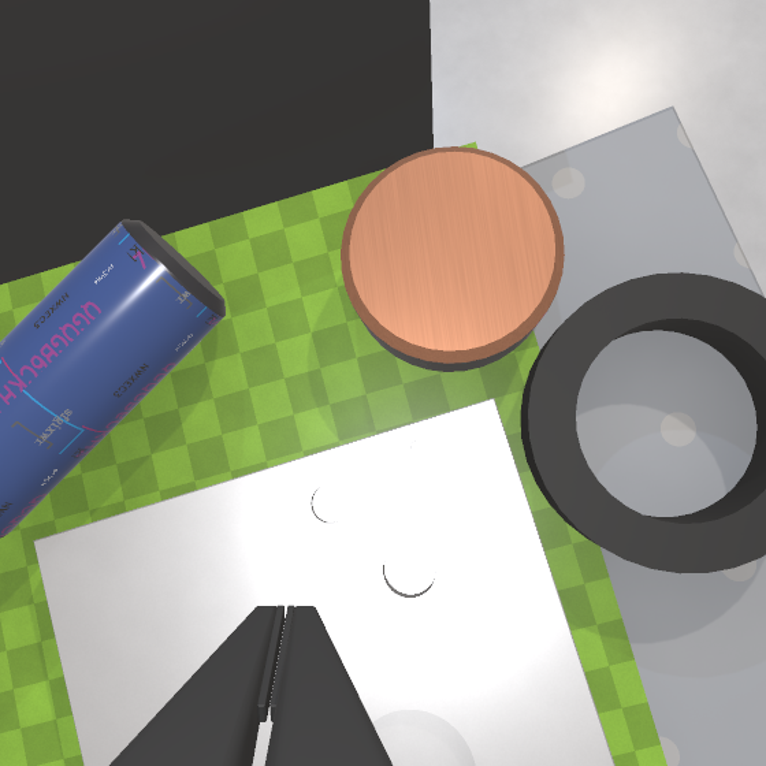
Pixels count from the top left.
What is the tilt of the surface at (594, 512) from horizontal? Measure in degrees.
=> 0
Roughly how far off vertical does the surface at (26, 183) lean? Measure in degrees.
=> 0
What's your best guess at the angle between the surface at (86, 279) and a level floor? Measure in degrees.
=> 20
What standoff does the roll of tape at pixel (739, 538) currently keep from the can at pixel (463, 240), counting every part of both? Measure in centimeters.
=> 0.7
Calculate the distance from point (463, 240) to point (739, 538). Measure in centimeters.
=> 14.7
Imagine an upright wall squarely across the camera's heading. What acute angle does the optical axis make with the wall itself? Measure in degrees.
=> 8
